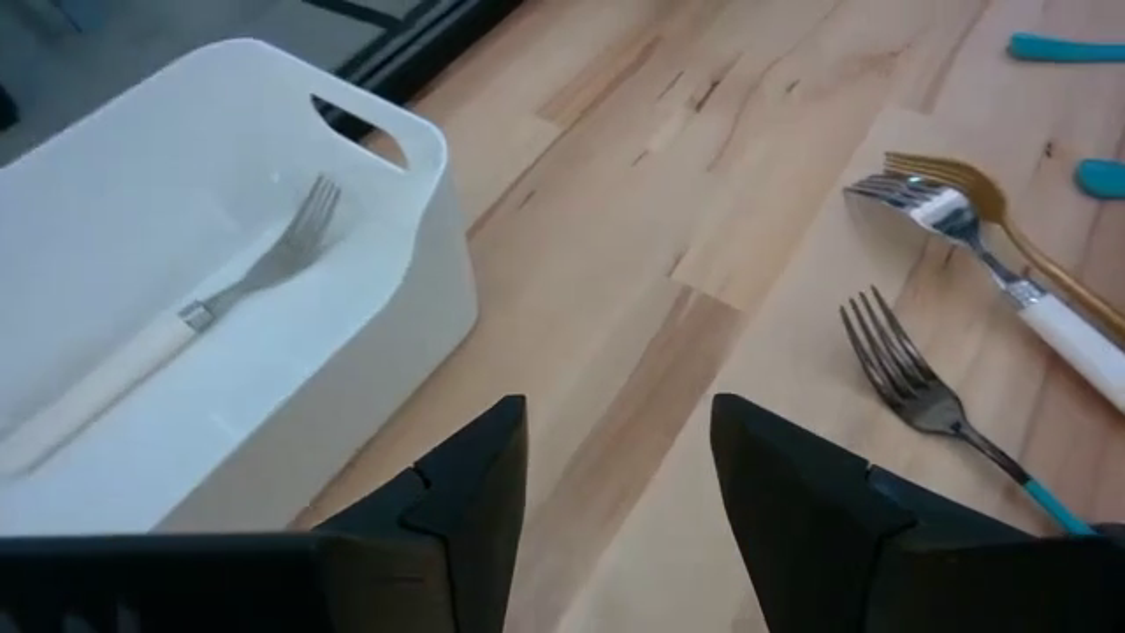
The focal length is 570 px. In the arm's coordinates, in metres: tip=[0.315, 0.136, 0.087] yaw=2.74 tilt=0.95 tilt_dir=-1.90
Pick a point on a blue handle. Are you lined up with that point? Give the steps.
Blue handle: pixel (1032, 46)
Going straight down, the gripper lands at: (627, 540)
Error right in the picture ≈ 0.217 m
Error up in the picture ≈ 0.230 m
Picture right, in the arm's axes = (cos(yaw), sin(yaw)) = (cos(2.74), sin(2.74)) = (-0.920, 0.391)
Picture up, in the arm's axes = (-sin(yaw), cos(yaw)) = (-0.391, -0.920)
Move = error right × picture right + error up × picture up = 0.217 × (-0.920, 0.391) + 0.230 × (-0.391, -0.920) = (-0.290, -0.127) m
New position = tip + move = (0.315, 0.136) + (-0.290, -0.127) = (0.025, 0.009) m
Length of the move = √((-0.290)² + (-0.127)²) = 0.317 m
Lined up (within 0.02 m)? 0.317 ≥ 0.02, so no
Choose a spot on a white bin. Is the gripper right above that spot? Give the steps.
White bin: pixel (153, 196)
Going straight down, the gripper lands at: (627, 540)
Error right in the picture ≈ -0.184 m
Error up in the picture ≈ 0.125 m
Picture right, in the arm's axes = (cos(yaw), sin(yaw)) = (cos(2.74), sin(2.74)) = (-0.920, 0.391)
Picture up, in the arm's axes = (-sin(yaw), cos(yaw)) = (-0.391, -0.920)
Move = error right × picture right + error up × picture up = -0.184 × (-0.920, 0.391) + 0.125 × (-0.391, -0.920) = (0.120, -0.187) m
New position = tip + move = (0.315, 0.136) + (0.120, -0.187) = (0.435, -0.051) m
Length of the move = √(0.120² + (-0.187)²) = 0.222 m
Lined up (within 0.02 m)? 0.222 ≥ 0.02, so no
